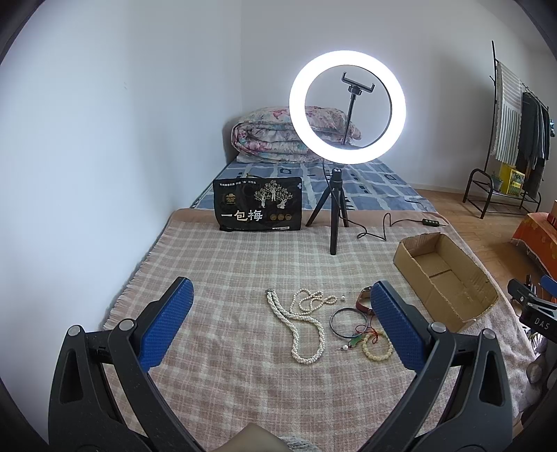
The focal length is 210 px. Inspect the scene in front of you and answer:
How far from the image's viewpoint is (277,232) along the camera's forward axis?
0.583 meters

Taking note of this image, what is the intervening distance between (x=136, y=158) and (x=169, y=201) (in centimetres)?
20.7

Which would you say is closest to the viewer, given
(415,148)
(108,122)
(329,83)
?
(108,122)

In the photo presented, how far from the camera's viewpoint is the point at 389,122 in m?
0.390

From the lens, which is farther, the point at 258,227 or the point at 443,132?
the point at 443,132

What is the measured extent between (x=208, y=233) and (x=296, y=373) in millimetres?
428

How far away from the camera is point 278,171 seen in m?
1.068

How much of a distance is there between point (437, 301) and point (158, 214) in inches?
28.15

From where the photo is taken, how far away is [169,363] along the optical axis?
0.255 meters

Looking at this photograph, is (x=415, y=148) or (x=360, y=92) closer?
(x=360, y=92)

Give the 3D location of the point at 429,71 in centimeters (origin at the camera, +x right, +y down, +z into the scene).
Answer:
(125.1, -124.2, 113.7)

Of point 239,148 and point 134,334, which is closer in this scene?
point 134,334

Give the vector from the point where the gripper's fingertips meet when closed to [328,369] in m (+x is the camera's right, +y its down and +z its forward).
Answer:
(0.074, 0.193, 0.130)

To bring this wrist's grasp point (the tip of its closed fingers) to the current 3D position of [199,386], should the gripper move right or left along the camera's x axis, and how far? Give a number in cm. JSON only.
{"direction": "left", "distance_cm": 11.9}

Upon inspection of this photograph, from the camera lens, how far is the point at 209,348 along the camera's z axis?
0.952 feet

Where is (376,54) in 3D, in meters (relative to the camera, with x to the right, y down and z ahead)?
(0.748, -1.277, 1.159)

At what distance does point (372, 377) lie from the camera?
0.238 m

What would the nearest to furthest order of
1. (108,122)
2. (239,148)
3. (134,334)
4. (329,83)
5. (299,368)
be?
(134,334) < (299,368) < (108,122) < (239,148) < (329,83)

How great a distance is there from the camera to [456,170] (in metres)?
1.559

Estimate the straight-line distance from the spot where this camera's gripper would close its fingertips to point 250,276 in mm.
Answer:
326

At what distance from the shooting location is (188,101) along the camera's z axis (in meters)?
0.659

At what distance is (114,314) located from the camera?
1.006 feet

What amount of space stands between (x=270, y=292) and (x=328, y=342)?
0.492 ft

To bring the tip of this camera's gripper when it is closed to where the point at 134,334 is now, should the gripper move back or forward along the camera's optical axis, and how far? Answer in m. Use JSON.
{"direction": "back", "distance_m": 0.071}

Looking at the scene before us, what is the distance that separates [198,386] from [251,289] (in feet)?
0.723

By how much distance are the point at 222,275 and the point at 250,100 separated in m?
1.442

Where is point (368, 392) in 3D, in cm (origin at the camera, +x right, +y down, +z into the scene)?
(13.0, 25.3, 21.8)
